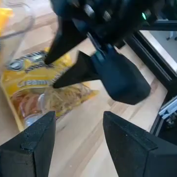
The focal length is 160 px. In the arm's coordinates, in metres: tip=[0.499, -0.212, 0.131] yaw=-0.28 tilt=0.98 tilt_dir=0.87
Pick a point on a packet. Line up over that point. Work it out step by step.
Packet: at (39, 91)
Where the gripper would land: (22, 146)
Offset right in the picture ≈ 0.003 m
Offset up in the picture ≈ 0.064 m
Picture right, in the arm's axes = (cos(yaw), sin(yaw)) = (cos(-0.28), sin(-0.28)) = (0.961, -0.276)
Picture up, in the arm's axes = (-sin(yaw), cos(yaw)) = (0.276, 0.961)
Move = offset right × picture right + offset up × picture up = 0.003 × (0.961, -0.276) + 0.064 × (0.276, 0.961) = (0.021, 0.061) m
Goal = tip + move = (0.499, -0.212) + (0.021, 0.061) = (0.520, -0.151) m
Distance to move = √(0.021² + 0.061²) = 0.065 m
Already lined up (within 0.02 m)? 0.065 ≥ 0.02, so no
